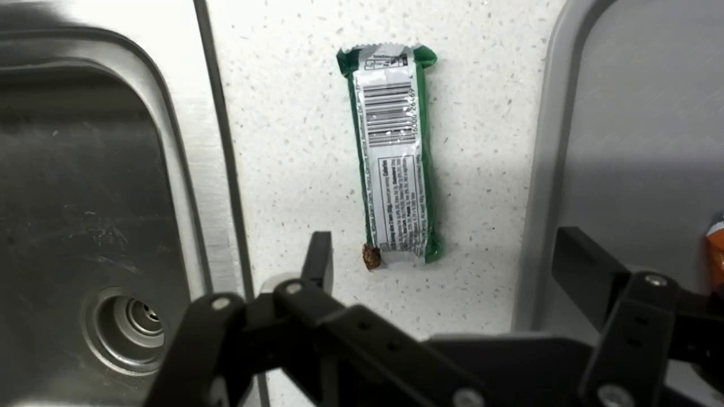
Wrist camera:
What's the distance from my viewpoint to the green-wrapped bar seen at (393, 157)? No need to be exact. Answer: 221 millimetres
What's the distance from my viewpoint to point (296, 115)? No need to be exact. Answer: 247 millimetres
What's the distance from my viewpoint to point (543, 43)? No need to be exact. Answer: 219 millimetres
